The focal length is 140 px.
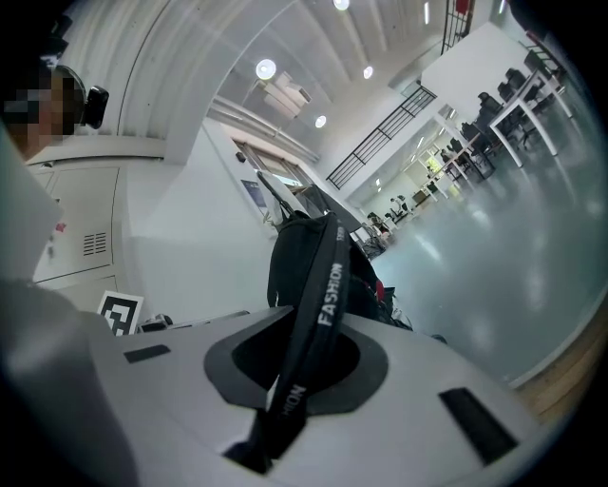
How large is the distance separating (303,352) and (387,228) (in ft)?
21.952

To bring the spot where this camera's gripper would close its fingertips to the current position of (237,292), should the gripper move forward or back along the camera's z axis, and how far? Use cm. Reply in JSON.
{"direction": "forward", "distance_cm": 70.8}

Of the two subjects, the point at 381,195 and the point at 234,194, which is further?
the point at 381,195

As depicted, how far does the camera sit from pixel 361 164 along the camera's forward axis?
17.059 ft

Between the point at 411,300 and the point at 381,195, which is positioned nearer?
the point at 411,300

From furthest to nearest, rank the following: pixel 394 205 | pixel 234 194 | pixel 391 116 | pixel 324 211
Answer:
pixel 394 205, pixel 391 116, pixel 234 194, pixel 324 211

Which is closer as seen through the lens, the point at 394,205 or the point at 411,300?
the point at 411,300

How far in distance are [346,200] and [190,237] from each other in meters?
5.877

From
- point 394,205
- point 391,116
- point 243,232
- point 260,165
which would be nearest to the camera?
point 243,232

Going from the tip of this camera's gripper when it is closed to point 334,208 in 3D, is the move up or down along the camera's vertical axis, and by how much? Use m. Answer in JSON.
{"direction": "up", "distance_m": 0.255}

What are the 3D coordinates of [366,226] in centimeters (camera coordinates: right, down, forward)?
(234.6, -42.3, 500.8)

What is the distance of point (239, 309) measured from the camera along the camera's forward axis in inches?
29.54

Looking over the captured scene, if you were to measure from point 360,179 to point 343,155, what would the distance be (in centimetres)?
128.6

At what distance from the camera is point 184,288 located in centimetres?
62.0

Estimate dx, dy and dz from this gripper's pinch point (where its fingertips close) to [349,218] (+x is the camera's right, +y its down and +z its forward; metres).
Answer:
(0.319, -0.188, 0.823)

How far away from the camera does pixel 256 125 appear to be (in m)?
3.270

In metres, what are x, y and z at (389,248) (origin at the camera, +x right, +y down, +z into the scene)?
(2.446, 0.295, 3.686)

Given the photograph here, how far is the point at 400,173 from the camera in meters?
5.505

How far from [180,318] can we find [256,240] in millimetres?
814

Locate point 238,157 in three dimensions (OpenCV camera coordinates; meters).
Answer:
(-0.952, -1.211, 1.876)

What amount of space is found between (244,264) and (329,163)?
6283mm

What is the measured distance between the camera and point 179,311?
1.746 ft

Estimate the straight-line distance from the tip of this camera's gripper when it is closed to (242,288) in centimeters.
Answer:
88.3

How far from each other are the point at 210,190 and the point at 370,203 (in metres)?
6.900

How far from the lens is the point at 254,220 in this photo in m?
1.345

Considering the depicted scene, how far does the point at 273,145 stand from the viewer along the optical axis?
404.4 cm

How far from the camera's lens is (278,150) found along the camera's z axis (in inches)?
170.80
